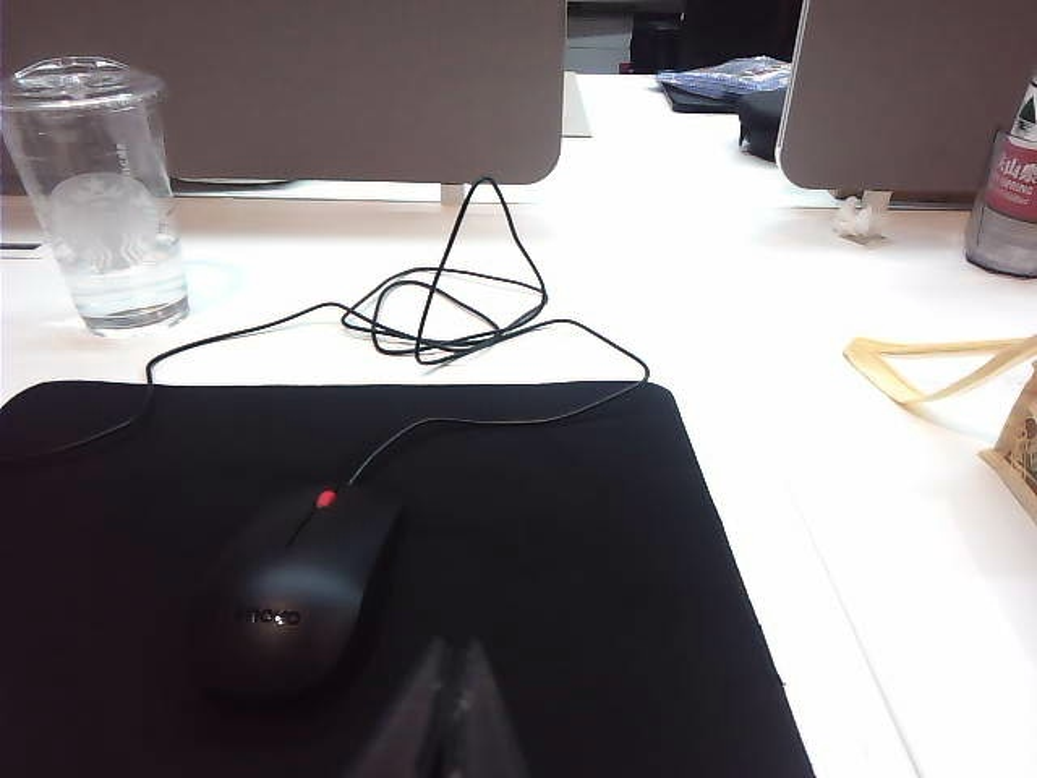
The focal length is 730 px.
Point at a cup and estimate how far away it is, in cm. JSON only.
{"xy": [81, 114], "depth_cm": 39.2}
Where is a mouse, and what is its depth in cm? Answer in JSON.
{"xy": [279, 603], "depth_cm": 24.7}
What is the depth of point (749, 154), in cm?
87.1
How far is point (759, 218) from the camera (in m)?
0.679
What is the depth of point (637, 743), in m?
0.236
